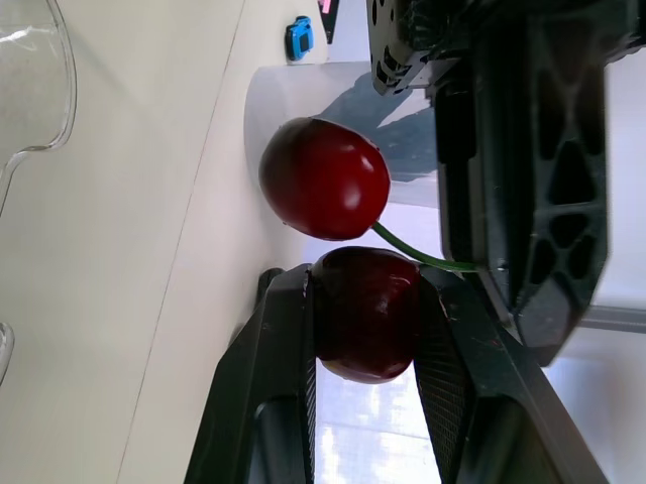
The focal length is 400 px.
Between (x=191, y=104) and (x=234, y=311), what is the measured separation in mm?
214

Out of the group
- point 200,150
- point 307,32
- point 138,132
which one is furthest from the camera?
point 307,32

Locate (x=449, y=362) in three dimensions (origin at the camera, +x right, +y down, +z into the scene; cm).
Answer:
(2.1, 1.9, 6.6)

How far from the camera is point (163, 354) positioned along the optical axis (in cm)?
30.2

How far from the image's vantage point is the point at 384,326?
0.274 ft

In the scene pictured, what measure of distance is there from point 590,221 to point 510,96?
0.029 metres

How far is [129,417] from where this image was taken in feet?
0.878

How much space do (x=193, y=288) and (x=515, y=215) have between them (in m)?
0.305

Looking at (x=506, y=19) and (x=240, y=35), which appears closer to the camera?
(x=506, y=19)

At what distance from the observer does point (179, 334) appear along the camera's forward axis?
1.054 ft

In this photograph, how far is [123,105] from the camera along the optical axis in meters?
0.245

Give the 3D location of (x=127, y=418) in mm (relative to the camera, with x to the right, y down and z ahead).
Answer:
(-131, 117, 265)

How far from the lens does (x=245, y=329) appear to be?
2.85 inches

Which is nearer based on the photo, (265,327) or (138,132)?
(265,327)

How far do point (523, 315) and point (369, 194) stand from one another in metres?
0.041

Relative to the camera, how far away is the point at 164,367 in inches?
11.93

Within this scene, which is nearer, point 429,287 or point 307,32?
point 429,287

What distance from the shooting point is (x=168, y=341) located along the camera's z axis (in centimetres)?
30.7

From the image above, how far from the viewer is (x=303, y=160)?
0.084 m

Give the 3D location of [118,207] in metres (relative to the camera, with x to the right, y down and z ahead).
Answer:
(-0.127, -0.024, 0.247)

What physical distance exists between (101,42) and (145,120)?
0.173 feet

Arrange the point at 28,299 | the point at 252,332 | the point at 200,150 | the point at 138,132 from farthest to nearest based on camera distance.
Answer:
the point at 200,150 > the point at 138,132 > the point at 28,299 > the point at 252,332

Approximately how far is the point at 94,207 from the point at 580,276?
0.237 metres
